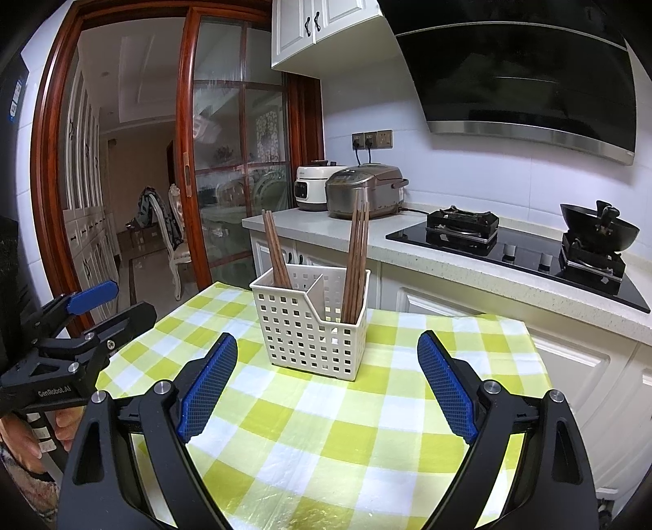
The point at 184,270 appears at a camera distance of 256.6 cm.
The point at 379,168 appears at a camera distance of 93.6 cm.
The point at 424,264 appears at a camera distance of 55.4 cm.
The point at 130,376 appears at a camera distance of 32.5 cm.
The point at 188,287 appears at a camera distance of 234.6 cm.
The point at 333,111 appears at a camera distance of 129.2 cm.
